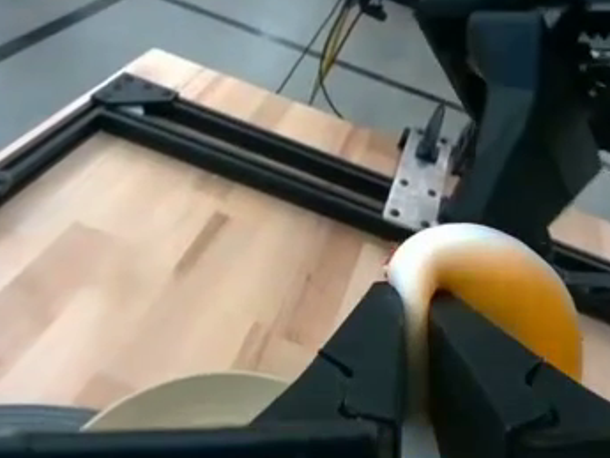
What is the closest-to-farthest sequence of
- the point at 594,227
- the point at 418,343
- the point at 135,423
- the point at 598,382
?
the point at 418,343
the point at 135,423
the point at 598,382
the point at 594,227

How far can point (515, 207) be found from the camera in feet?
0.451

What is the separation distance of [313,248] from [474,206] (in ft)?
1.177

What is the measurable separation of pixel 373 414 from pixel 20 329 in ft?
1.199

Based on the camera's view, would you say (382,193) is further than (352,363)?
Yes

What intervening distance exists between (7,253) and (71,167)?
4.27 inches

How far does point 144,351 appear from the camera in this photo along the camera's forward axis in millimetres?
381

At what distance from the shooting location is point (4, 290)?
39.3 cm

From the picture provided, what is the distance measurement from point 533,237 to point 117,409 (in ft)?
0.846

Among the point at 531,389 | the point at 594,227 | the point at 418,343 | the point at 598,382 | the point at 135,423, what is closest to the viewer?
the point at 531,389

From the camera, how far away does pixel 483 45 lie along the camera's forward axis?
0.153 m

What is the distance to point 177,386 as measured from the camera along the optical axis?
1.133 feet

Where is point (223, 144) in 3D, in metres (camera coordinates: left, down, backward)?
(0.078, -0.083, -0.571)

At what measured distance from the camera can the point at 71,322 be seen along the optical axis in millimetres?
386

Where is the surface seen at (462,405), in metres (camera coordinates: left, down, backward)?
(-0.021, 0.024, -0.075)

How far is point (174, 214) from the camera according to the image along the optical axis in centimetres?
48.4

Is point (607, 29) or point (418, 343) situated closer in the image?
point (418, 343)

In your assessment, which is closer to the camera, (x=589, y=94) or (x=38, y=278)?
(x=589, y=94)

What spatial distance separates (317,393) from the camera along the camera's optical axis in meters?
0.066

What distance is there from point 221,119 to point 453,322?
52.4 cm

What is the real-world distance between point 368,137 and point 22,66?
6.411ft

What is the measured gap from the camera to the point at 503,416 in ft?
0.200

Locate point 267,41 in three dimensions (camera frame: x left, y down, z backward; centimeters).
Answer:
(17.3, -90.6, -277.7)
